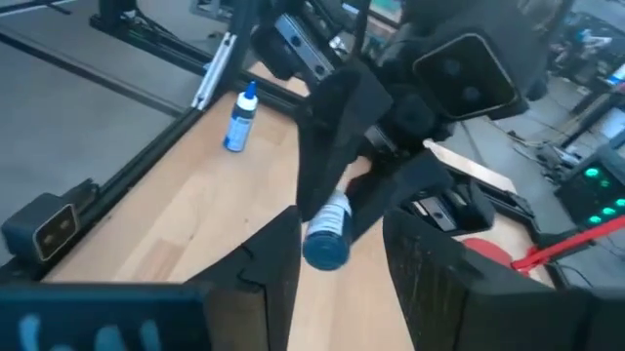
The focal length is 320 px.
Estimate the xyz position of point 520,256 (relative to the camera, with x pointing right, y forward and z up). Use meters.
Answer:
(0.397, 0.598, -0.156)

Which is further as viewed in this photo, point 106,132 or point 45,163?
point 106,132

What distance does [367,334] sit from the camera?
1.206 feet

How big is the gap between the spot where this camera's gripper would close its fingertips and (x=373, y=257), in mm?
371

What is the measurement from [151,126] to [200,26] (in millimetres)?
1247

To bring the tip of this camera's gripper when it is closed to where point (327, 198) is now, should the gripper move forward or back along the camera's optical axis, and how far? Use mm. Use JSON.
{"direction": "forward", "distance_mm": 31}

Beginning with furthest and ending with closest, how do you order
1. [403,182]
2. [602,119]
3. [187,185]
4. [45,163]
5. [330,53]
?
[602,119] > [45,163] > [187,185] > [330,53] > [403,182]

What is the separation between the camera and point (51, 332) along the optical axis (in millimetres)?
37

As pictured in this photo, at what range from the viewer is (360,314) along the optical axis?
0.383 m

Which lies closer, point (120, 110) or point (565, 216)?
point (120, 110)

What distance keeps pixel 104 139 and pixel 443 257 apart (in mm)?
1798

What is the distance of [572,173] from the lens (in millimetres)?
3170

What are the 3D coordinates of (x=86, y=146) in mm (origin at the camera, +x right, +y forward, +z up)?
(-1049, 1456, 133)

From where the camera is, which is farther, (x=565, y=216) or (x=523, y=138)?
(x=523, y=138)

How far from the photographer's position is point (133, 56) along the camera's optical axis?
2117 millimetres

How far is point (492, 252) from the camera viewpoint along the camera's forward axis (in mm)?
533

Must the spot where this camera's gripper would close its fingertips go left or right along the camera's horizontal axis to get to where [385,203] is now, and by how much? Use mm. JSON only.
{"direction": "right", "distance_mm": 25}

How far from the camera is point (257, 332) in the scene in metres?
0.061

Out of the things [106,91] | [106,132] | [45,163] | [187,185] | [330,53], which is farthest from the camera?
[106,91]

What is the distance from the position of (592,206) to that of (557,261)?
10.028 ft

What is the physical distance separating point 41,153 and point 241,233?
1.432 metres

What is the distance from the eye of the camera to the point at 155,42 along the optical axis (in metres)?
0.649

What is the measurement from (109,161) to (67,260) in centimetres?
135.6

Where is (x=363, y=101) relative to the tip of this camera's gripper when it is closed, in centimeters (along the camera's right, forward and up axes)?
(1.5, 4.9, 5.5)

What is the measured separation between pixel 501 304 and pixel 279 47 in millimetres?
180

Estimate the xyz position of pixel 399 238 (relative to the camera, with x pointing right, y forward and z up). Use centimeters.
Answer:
(2.5, 9.0, -1.8)

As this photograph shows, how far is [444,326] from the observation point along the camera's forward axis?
0.067 m
